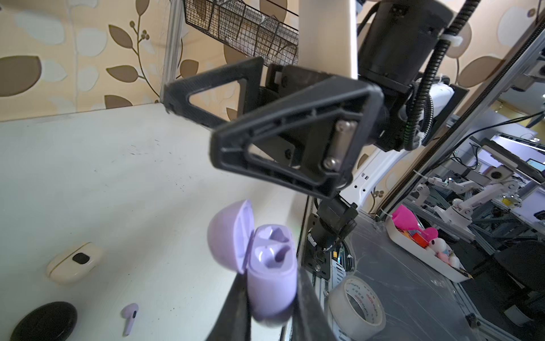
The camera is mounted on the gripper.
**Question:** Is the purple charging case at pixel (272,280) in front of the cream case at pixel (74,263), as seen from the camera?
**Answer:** Yes.

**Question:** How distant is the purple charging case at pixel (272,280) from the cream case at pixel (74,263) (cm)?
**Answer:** I'd say 33.9 cm.

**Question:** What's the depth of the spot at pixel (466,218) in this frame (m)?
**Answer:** It's roughly 1.008 m from the lens.

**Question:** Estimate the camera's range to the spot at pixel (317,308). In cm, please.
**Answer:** 6.8 cm.

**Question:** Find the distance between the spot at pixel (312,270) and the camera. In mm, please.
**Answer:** Around 433 mm.

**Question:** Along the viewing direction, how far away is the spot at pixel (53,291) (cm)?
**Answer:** Approximately 24.7 cm.

